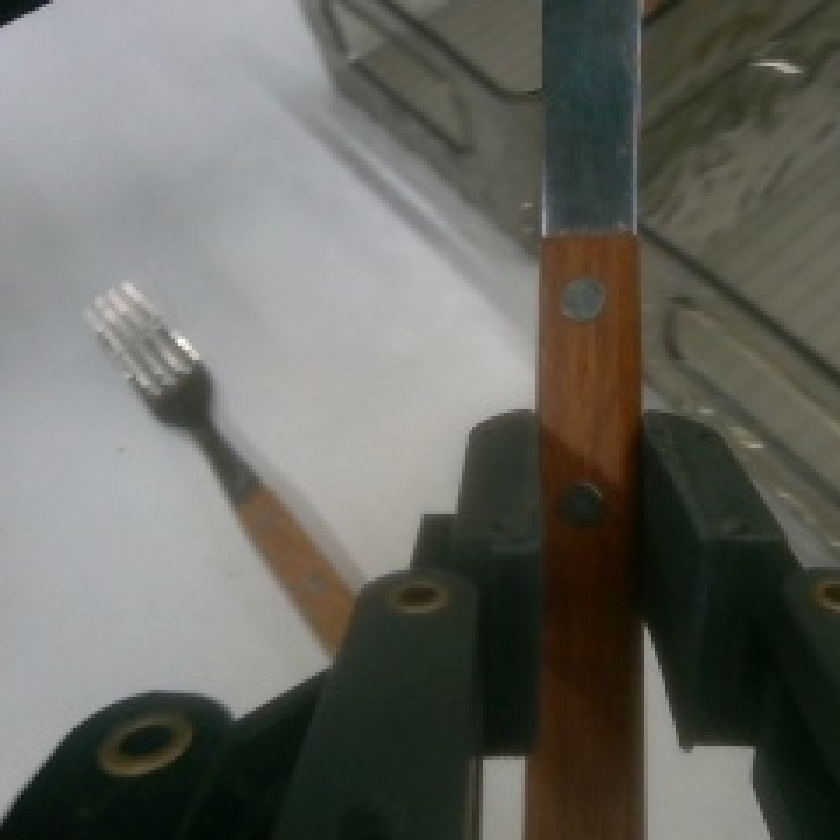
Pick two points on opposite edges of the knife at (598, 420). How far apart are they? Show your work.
Actual size ~ 1.1 cm
Edge pixels: (540, 420), (638, 420)
Size in pixels = 638 - 540 = 98 px
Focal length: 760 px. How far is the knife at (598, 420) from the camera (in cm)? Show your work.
Depth = focal length * actual size / size in pixels = 760 * 1.1 / 98 = 8.5 cm
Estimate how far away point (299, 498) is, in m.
0.249
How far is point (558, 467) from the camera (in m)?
0.083
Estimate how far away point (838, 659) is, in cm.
6.0
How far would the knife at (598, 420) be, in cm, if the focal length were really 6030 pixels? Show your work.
Depth = focal length * actual size / size in pixels = 6030 * 1.1 / 98 = 67.7 cm
